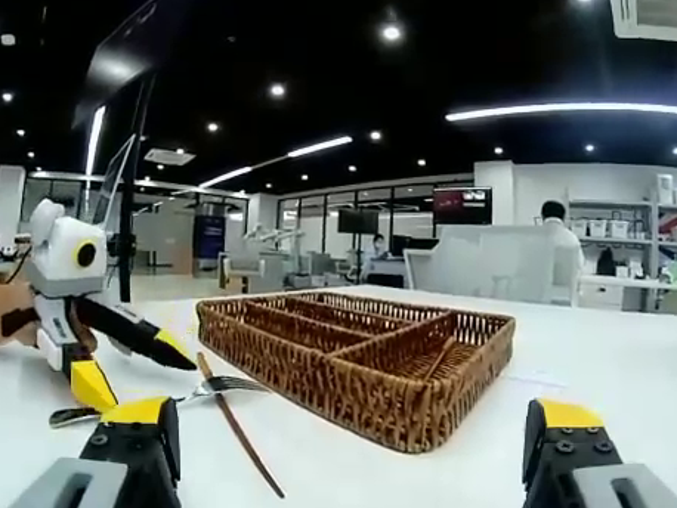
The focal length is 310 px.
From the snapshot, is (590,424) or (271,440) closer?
(590,424)

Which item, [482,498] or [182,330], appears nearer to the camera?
[482,498]

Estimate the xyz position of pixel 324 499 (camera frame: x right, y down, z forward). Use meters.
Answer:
(-0.009, 0.135, 0.132)

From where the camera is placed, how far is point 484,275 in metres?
0.969

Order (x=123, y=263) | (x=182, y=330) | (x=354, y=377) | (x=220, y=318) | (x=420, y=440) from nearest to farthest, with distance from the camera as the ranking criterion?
1. (x=420, y=440)
2. (x=354, y=377)
3. (x=220, y=318)
4. (x=182, y=330)
5. (x=123, y=263)

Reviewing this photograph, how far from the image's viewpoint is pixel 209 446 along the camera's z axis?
0.565 feet

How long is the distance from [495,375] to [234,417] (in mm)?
254

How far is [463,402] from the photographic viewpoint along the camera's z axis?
198 millimetres

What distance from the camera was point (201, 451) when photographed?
6.56 inches

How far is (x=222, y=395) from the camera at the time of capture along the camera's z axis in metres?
0.244

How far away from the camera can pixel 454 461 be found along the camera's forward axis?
159 millimetres

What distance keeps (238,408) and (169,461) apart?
0.541 feet

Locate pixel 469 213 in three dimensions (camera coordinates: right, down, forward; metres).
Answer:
(1.275, -0.406, 2.852)

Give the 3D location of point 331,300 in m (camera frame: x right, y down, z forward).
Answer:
(-0.012, 0.083, 0.551)

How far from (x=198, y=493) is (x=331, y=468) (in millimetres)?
84

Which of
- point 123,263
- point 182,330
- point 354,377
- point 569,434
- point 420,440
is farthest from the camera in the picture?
point 123,263

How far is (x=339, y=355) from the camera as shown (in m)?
0.240

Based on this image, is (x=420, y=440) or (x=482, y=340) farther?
(x=482, y=340)

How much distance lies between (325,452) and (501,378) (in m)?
0.215

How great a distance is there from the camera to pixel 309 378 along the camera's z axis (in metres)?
0.231

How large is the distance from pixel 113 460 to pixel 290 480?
0.125m

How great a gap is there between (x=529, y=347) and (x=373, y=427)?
0.328 m

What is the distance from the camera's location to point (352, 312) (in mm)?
425
